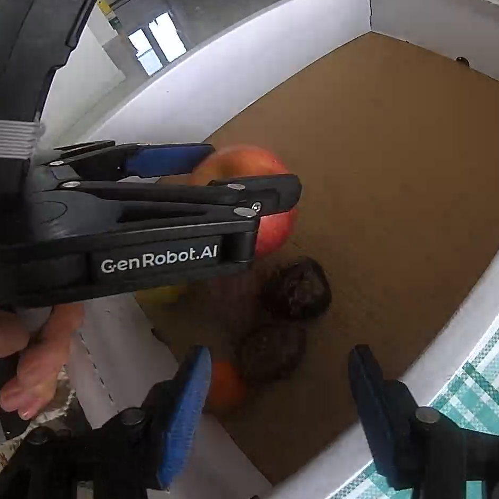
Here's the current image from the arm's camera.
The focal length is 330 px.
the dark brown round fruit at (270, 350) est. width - 0.045 m
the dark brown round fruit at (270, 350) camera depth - 0.194 m
